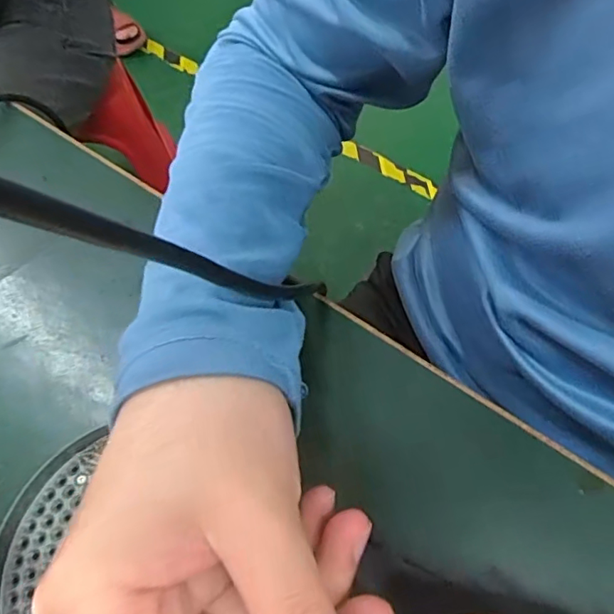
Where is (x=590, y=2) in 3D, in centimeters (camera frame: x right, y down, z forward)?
(9.9, -10.7, 17.2)

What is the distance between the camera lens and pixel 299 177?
0.923ft

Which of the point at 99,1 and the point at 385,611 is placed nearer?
the point at 385,611

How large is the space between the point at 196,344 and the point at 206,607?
81 millimetres

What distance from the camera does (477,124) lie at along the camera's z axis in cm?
26.2

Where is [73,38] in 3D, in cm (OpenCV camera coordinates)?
(-32.2, -37.5, 73.3)

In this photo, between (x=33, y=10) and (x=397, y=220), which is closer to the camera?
(x=33, y=10)

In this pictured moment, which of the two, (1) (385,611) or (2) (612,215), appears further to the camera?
(2) (612,215)

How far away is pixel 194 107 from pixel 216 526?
21.8 cm

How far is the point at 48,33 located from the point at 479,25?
705 mm

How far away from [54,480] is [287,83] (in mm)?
235

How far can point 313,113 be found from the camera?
0.308 m

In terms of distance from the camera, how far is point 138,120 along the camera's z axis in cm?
98.6

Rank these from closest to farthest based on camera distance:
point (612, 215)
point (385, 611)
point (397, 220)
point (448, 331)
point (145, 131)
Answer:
point (385, 611), point (612, 215), point (448, 331), point (145, 131), point (397, 220)

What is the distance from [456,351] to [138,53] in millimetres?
1593

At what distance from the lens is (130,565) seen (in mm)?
146

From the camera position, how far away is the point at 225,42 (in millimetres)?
306

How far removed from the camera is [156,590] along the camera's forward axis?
151 mm

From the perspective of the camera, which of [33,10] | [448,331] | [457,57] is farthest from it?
[33,10]

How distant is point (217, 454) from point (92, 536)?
0.119 feet

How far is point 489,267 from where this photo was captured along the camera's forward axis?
313mm

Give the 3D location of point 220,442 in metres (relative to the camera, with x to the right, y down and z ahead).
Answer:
(-0.025, 0.039, 0.160)

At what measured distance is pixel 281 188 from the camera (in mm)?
268
